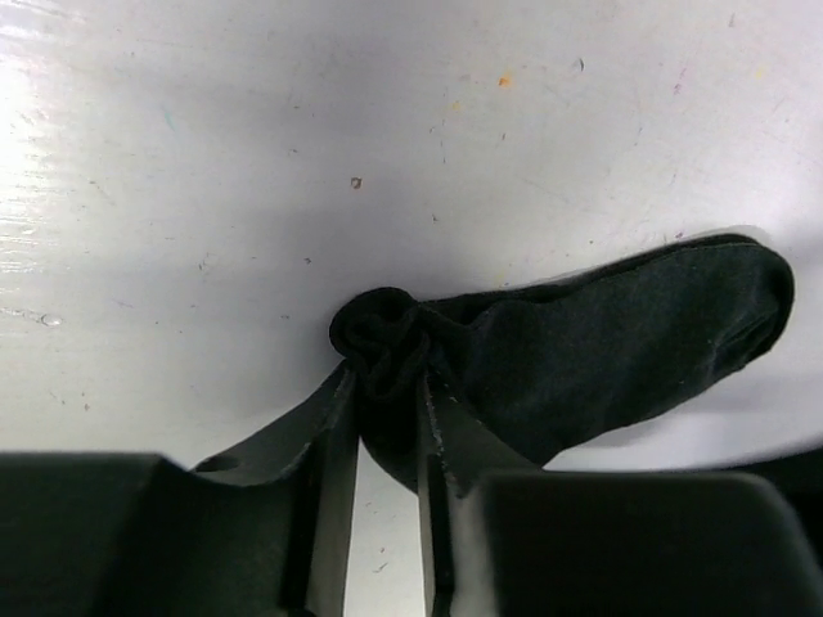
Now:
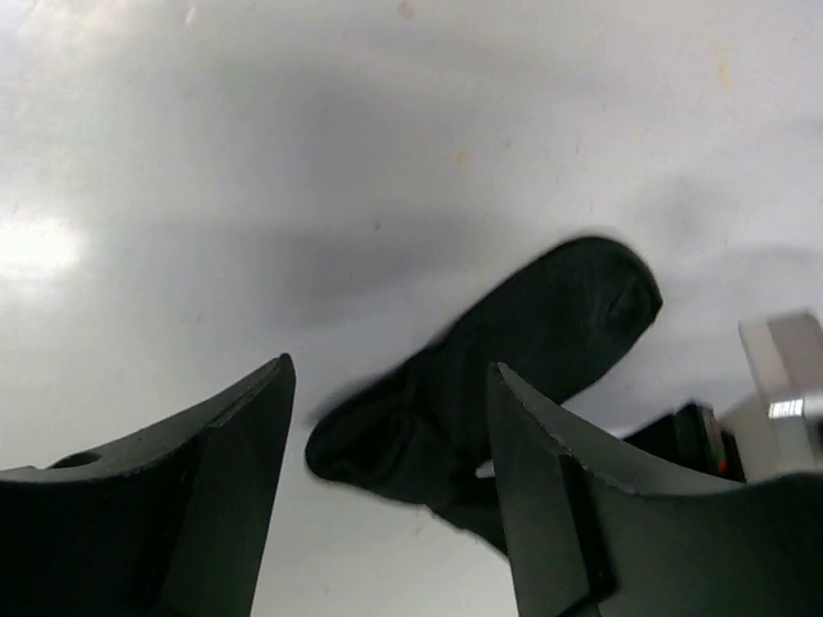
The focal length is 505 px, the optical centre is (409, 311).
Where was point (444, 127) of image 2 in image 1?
[478, 35]
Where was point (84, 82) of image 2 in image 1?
out of view
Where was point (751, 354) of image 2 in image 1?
moved
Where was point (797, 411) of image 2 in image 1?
out of view
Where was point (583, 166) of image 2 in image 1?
[675, 123]
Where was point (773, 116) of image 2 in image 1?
out of view
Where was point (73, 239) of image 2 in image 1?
out of view
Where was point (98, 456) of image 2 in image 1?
on the gripper
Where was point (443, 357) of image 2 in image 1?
moved
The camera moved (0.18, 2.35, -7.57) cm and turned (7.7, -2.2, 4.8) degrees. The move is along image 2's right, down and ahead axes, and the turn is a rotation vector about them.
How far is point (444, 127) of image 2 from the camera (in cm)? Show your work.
Same point in image 1: (478, 35)
Lens distortion: small
With the camera's turn undone = (478, 35) rotated by (-7.7, 2.2, -4.8) degrees = (474, 111)
Shift in x = 474 - 444 = 30 px
Pixels from centre = 474 - 409 = 65 px
Depth = (focal length * move right - pixels from centre * move ahead) / shift = (505 * 0.18 - 65 * (-7.57)) / 30 = (90.9 - (-492.05)) / 30 = 582.95 / 30 = 19.4 cm
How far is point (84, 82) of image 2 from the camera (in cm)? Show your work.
Same point in image 1: out of view, so can't triangulate
Depth by eye: about 14.6 cm
